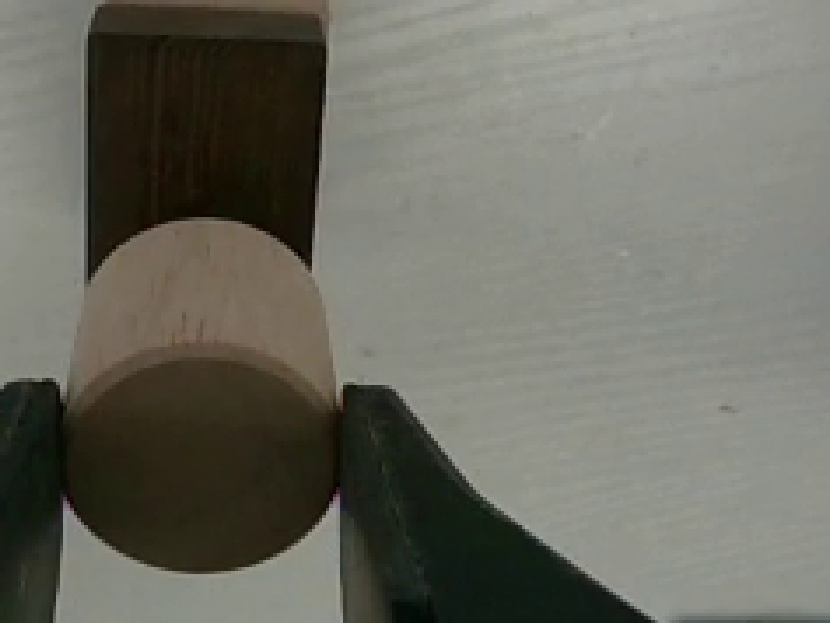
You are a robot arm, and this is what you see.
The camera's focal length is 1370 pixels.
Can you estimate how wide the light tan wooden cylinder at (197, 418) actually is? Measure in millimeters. around 27 millimeters
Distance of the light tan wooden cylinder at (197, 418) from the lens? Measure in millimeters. around 138 millimeters
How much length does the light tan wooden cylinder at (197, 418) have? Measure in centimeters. around 3.9 centimeters
